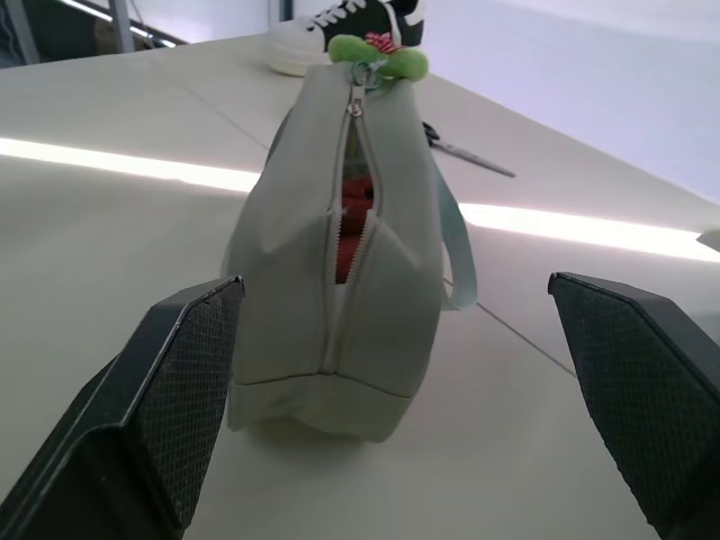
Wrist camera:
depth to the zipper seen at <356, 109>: 20.3 centimeters
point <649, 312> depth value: 7.2 centimeters
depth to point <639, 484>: 7.1 centimeters
